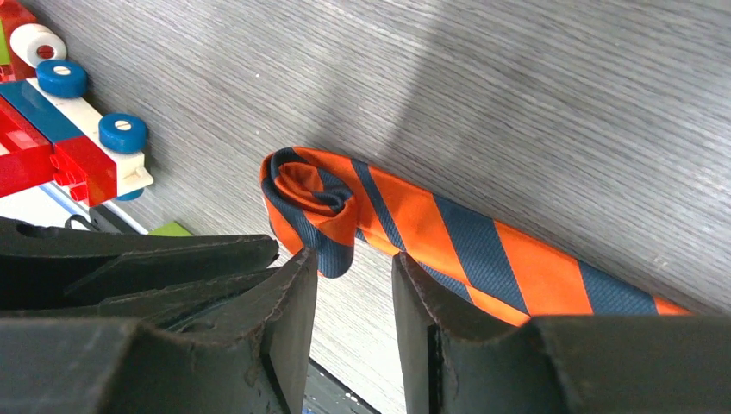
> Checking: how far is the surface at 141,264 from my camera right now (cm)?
Looks like 12 centimetres.
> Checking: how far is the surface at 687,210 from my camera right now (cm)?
Looks like 12 centimetres.
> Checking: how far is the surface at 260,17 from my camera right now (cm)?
Looks like 17 centimetres.
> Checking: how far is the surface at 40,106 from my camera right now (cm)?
Looks like 24 centimetres.
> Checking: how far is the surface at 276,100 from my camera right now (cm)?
Looks like 18 centimetres.
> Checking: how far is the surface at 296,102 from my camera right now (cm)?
Looks like 18 centimetres.
